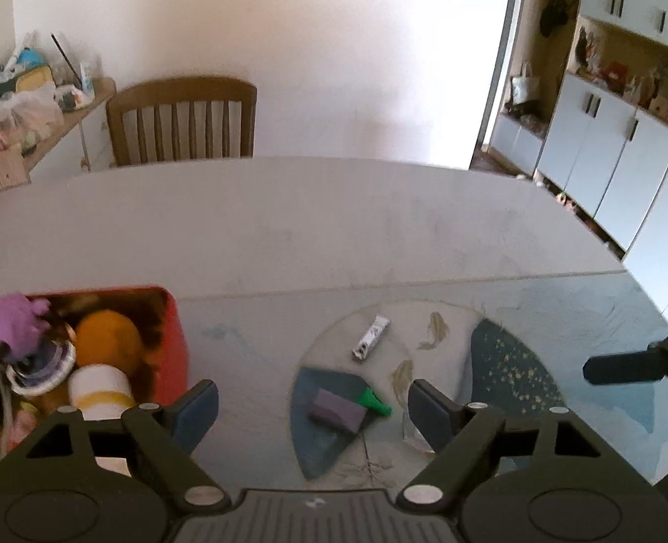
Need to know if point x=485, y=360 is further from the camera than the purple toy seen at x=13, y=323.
Yes
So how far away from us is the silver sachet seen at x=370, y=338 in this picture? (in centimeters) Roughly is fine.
~31 centimeters
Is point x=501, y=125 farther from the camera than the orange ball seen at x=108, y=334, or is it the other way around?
Point x=501, y=125
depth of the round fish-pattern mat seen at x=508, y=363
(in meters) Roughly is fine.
~0.31 meters
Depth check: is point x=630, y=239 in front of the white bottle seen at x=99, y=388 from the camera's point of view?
No
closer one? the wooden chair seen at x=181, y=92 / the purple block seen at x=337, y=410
The purple block
